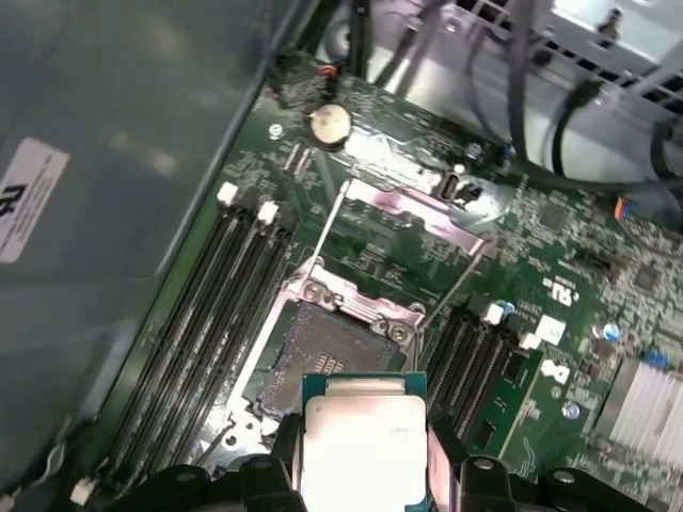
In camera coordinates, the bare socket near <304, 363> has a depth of 8.1 inches.
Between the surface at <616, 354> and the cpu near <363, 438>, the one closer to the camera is the cpu near <363, 438>.
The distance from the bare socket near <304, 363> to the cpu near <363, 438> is 2.6 inches.
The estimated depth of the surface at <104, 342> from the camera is 7.0 inches.
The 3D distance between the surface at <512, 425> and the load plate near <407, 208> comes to 4.0 inches.
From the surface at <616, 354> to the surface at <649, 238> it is 2.5 inches.
